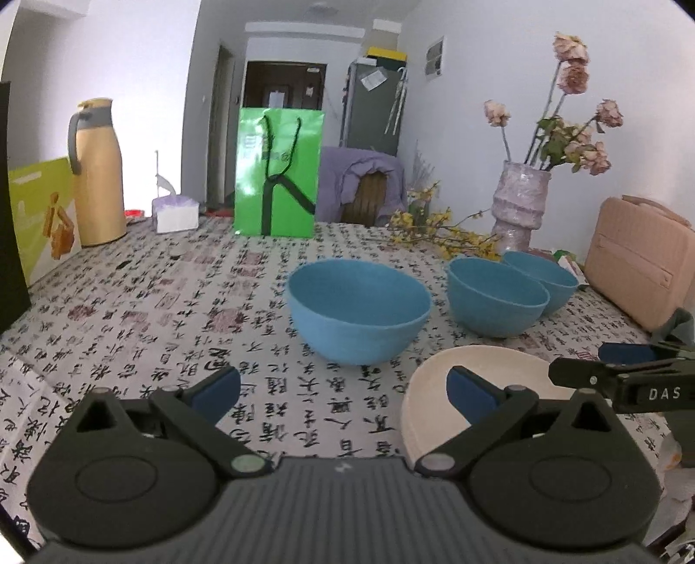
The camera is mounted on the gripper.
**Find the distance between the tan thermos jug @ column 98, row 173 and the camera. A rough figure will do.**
About 49 centimetres

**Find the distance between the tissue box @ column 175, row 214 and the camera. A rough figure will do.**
About 64 centimetres

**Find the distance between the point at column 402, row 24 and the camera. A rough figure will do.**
About 286 centimetres

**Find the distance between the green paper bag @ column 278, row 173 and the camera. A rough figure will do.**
About 64 centimetres

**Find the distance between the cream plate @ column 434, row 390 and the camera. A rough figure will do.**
About 27 centimetres

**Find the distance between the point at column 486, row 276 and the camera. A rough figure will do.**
About 47 centimetres

